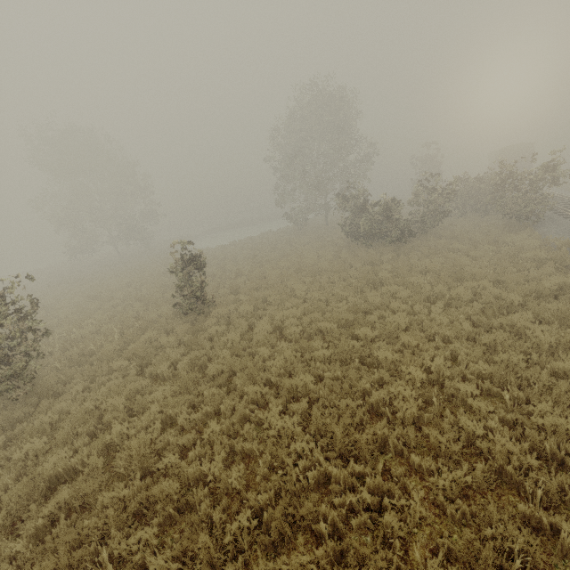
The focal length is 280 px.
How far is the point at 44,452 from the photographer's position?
249 inches

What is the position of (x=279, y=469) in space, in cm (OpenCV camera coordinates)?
(-10, 335, 517)

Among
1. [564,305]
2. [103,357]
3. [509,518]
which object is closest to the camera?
[509,518]

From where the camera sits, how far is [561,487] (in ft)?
13.3

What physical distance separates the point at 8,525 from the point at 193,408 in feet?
11.8

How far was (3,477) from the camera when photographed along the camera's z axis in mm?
5793

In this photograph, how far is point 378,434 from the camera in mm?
5094

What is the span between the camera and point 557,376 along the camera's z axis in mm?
6109

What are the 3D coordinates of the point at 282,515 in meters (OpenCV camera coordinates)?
(-0.03, 3.37, 4.17)

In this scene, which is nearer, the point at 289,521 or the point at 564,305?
the point at 289,521

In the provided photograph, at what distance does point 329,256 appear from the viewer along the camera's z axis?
734 inches

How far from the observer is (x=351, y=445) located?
543 centimetres

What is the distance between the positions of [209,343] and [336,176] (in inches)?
1033

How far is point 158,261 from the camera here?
3106 centimetres

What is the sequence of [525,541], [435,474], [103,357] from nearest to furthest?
1. [525,541]
2. [435,474]
3. [103,357]

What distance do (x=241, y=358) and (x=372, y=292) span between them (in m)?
5.68

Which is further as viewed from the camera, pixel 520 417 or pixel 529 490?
pixel 520 417

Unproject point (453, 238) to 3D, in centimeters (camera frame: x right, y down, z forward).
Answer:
(1060, -294, 1791)

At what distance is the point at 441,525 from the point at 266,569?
2.53 meters

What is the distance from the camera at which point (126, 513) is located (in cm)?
469

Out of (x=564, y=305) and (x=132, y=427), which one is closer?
(x=132, y=427)
